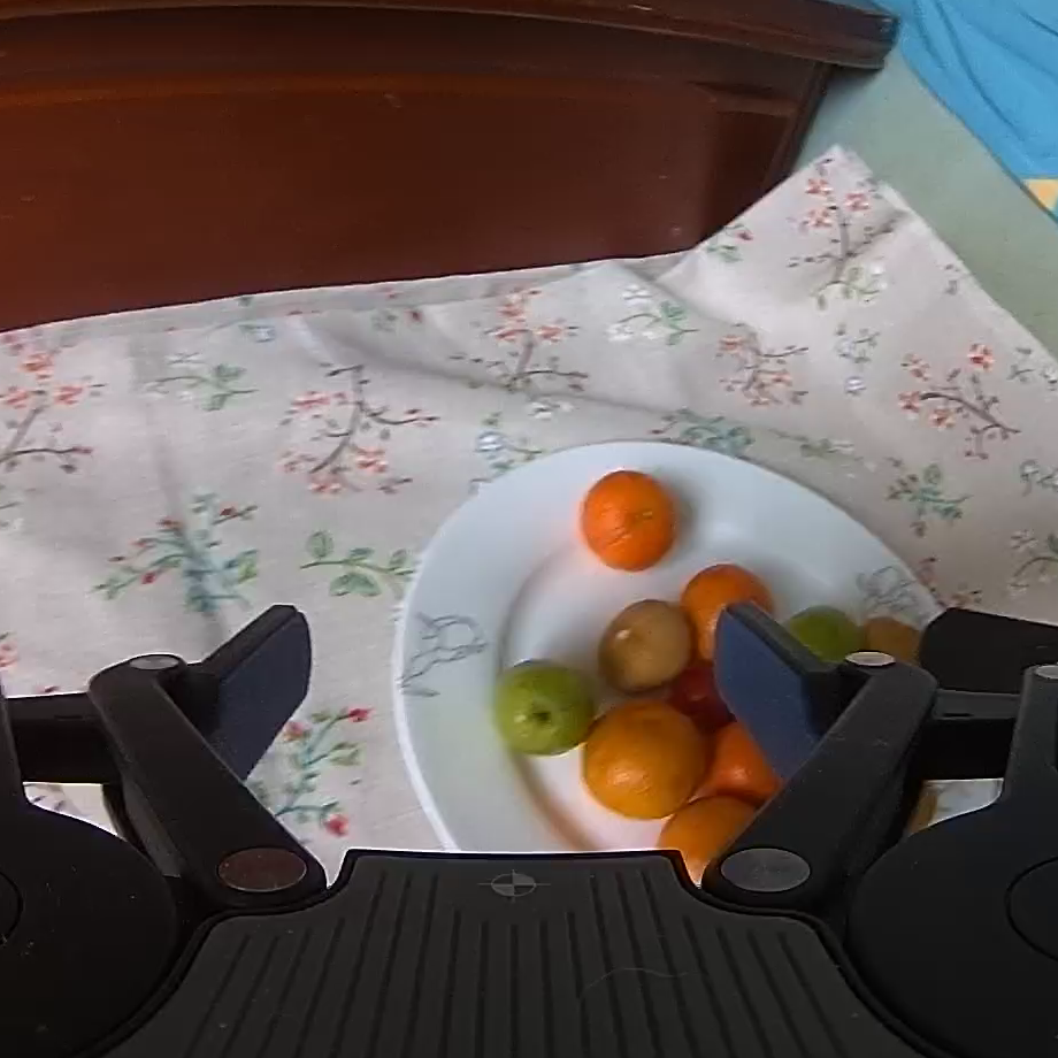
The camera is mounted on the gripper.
[request] how wide the green fruit at pixel (543, 700) is? Roughly is fine.
[reply] 1 inch
[request] which one closer to camera, the white plate at pixel (511, 585) or the green fruit at pixel (543, 700)?
[reply] the green fruit
